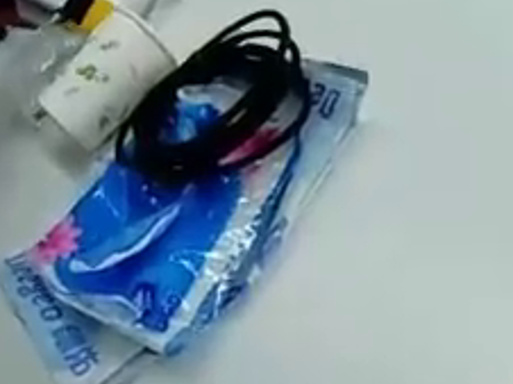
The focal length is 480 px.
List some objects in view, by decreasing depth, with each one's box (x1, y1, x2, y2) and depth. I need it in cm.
- white paper cup: [39, 9, 177, 150], 27.7 cm
- coiled black cable: [116, 9, 311, 184], 25.8 cm

